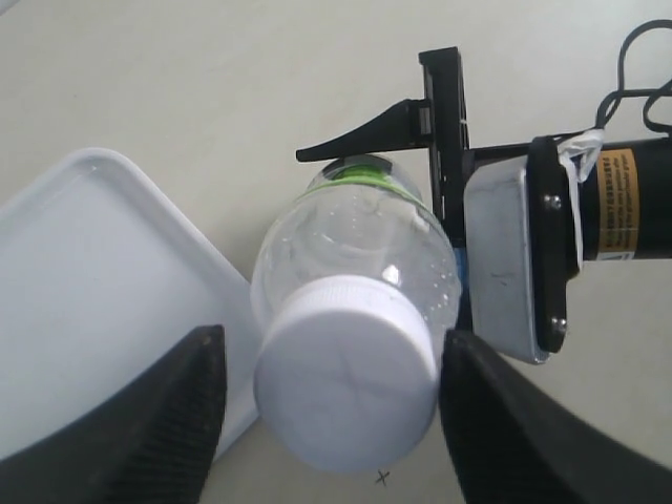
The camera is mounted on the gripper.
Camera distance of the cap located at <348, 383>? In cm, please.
10.1
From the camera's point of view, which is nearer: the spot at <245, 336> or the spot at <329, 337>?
spot at <329, 337>
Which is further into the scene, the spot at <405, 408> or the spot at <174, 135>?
spot at <174, 135>
